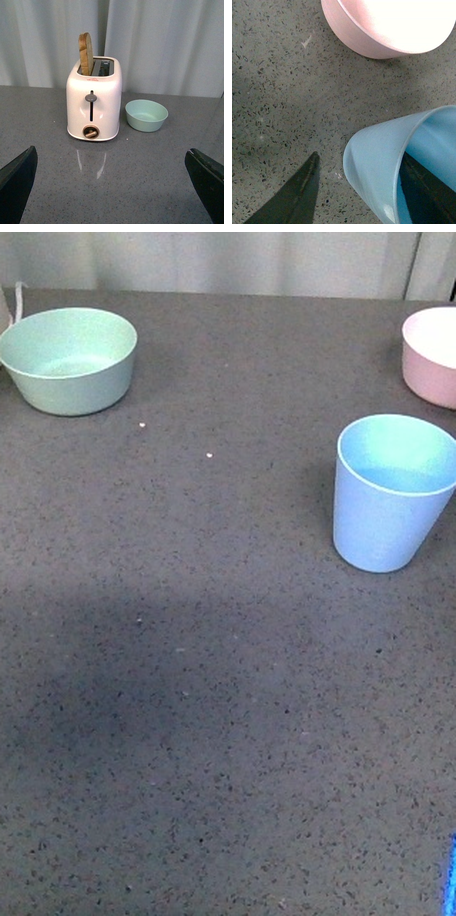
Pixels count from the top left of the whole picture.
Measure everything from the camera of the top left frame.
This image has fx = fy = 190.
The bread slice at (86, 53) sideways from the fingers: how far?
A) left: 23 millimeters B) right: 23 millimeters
A) left: 23 millimeters
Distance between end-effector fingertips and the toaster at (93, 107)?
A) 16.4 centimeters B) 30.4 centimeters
B) 30.4 centimeters
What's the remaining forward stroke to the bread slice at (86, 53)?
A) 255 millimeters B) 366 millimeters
B) 366 millimeters
